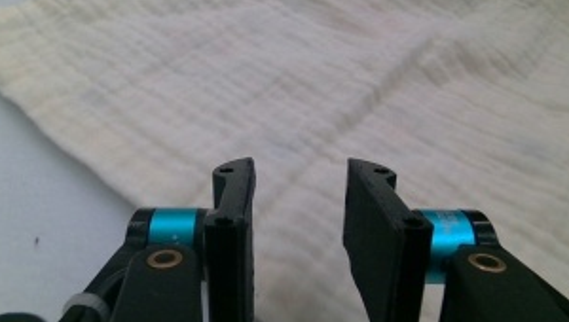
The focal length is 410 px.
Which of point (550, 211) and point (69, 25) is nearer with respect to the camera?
point (550, 211)

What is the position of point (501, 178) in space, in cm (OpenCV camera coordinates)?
(8.5, 0.7, 16.6)

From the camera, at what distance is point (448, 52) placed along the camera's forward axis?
213 mm

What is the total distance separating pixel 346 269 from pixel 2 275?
105mm

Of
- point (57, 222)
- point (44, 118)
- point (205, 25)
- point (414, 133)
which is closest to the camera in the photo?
point (57, 222)

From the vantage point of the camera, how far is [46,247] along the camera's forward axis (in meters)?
0.123

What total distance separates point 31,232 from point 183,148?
5.7 cm

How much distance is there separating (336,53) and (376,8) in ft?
0.162

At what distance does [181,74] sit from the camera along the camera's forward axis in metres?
0.177

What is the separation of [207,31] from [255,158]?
79 mm

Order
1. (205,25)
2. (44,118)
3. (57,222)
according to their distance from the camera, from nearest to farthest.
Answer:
(57,222)
(44,118)
(205,25)

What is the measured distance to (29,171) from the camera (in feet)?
0.452

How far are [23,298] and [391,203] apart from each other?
0.106 metres

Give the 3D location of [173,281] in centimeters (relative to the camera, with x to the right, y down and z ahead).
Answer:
(-1.7, 1.9, 6.3)

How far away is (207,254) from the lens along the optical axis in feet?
0.238

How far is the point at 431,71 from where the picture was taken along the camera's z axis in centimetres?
20.2

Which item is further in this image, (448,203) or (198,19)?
(198,19)

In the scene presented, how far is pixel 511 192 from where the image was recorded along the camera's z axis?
163 millimetres

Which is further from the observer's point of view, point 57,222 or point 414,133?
point 414,133

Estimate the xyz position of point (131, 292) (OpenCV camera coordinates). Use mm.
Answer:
(-23, 20, 60)

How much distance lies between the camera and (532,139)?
182mm

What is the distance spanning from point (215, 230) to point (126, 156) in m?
0.090

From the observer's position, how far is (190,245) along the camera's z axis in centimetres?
7.8
